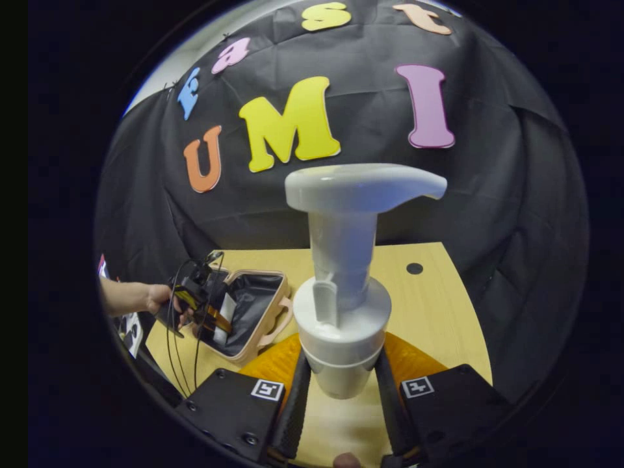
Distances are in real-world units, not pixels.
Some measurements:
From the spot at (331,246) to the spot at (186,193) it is 1174 millimeters.
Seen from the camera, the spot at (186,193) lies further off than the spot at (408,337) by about 583 millimeters.
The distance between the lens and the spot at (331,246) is 69 millimeters.
